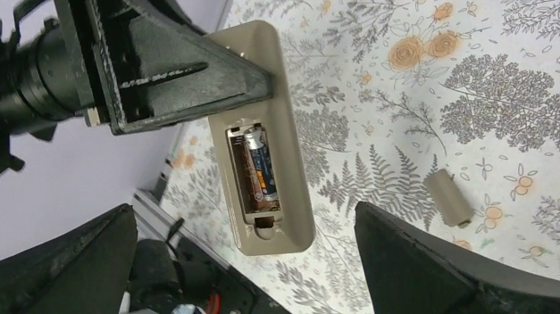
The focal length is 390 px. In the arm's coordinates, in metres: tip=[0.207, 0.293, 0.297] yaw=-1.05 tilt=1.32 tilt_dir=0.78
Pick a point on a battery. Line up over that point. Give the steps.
Battery: pixel (255, 134)
Where the gripper would land: (484, 259)
Gap right in the picture ≈ -0.028 m
Gap up in the picture ≈ 0.053 m
Picture right, in the arm's axes = (cos(yaw), sin(yaw)) = (cos(-1.05), sin(-1.05)) = (0.498, -0.867)
Picture up, in the arm's axes = (-sin(yaw), cos(yaw)) = (0.867, 0.498)
Move = gap right · picture right + gap up · picture up = -0.028 · (0.498, -0.867) + 0.053 · (0.867, 0.498) = (0.032, 0.051) m
Goal = tip + move = (0.207, 0.293) + (0.032, 0.051) = (0.239, 0.344) m
Length of the move = √(0.032² + 0.051²) = 0.060 m
Lined up before the move (within 0.02 m)? 0.060 ≥ 0.02, so no
